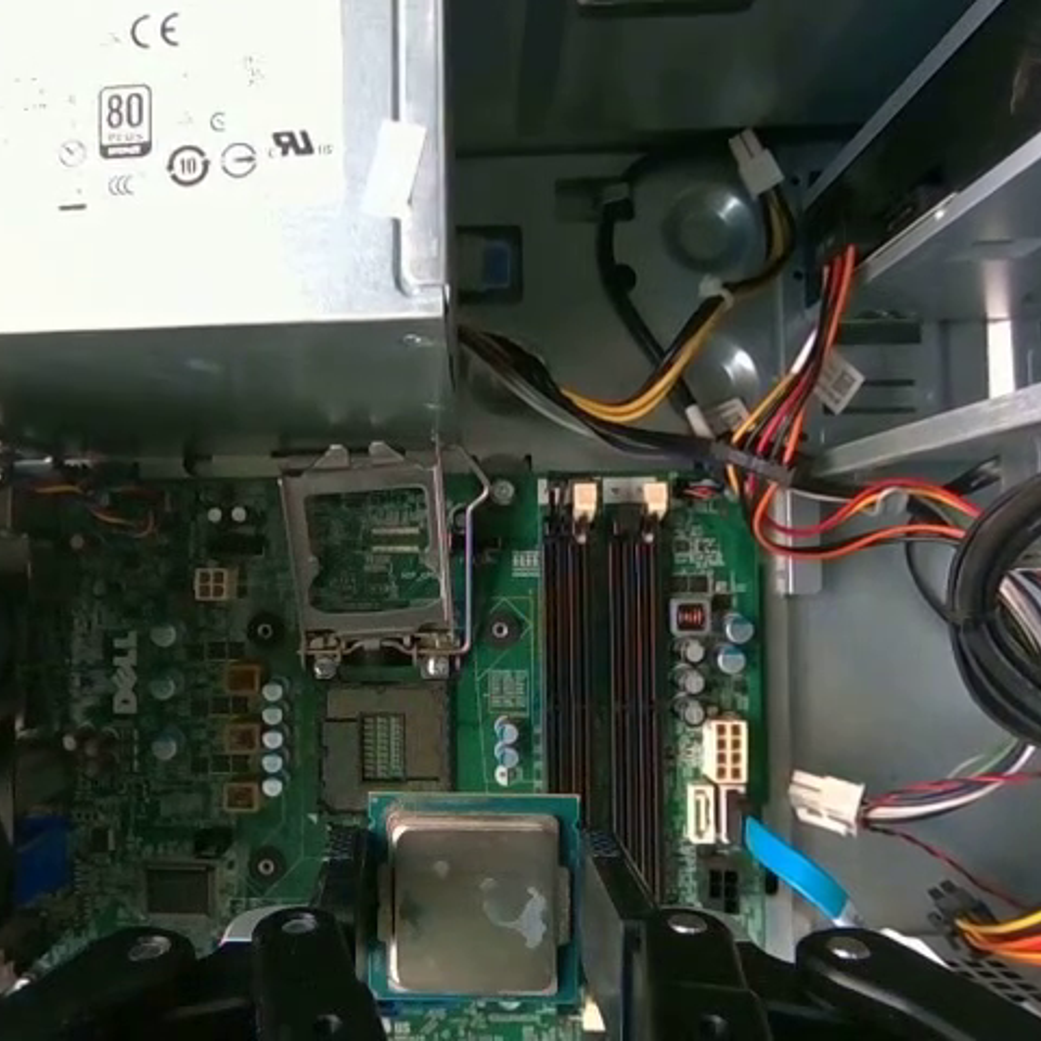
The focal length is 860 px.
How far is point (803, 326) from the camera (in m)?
0.27
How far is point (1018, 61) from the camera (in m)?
0.17
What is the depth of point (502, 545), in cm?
27.2
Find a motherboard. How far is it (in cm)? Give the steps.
Location: (341, 638)
Opposite edges: (31, 719), (759, 690)
Apparent span = sqrt((759 - 31)^2 + (719 - 690)^2) = 729 px
Actual span: about 23.3 cm
Distance = focal length * actual span / apparent span = 860 * 23.3 / 729 = 27.5 cm
